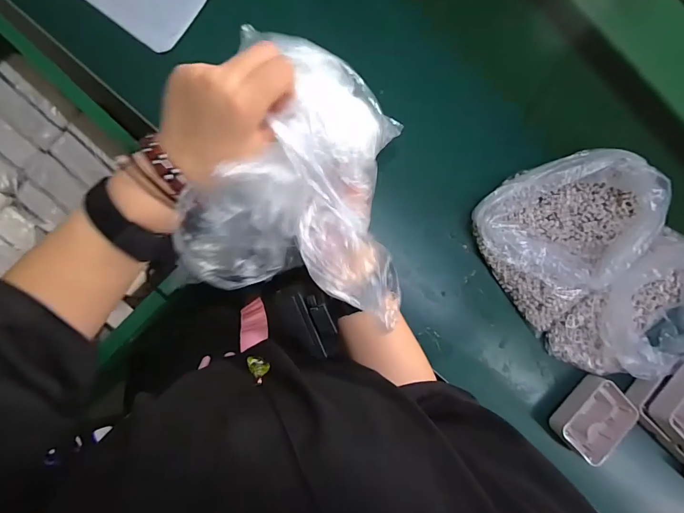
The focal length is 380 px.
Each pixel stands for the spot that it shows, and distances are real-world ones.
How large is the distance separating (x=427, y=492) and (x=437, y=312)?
44.8cm

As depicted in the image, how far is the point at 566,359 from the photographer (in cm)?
66.6

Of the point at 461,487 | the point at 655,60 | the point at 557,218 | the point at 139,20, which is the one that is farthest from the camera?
the point at 655,60

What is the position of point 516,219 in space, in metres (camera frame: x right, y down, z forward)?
(0.285, -0.060, 0.620)

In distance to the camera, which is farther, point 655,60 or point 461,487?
point 655,60

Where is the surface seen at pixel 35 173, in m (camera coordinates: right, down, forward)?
(-0.470, -0.127, 0.580)

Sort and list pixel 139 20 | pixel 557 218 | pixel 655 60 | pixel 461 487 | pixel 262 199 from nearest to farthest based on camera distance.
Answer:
1. pixel 461 487
2. pixel 262 199
3. pixel 139 20
4. pixel 557 218
5. pixel 655 60

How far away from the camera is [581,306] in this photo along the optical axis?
25.33 inches

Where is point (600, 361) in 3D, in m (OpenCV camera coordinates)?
(0.443, 0.179, 0.649)

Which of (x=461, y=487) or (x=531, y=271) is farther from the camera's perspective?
(x=531, y=271)

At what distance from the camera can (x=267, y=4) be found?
22.53 inches

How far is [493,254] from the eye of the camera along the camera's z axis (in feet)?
2.052

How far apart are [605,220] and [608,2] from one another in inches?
19.58

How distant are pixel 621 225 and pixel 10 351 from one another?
0.787m

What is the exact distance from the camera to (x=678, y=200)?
2.519 feet

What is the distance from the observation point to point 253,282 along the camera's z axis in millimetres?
277

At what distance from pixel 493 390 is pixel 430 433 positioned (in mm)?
464

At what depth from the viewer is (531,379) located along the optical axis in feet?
2.240

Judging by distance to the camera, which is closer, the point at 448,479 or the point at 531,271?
the point at 448,479

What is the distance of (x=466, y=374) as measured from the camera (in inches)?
25.71

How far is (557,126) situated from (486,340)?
1.365 ft

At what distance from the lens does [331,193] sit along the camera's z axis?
0.296 m

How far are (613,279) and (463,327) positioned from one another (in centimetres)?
23.9
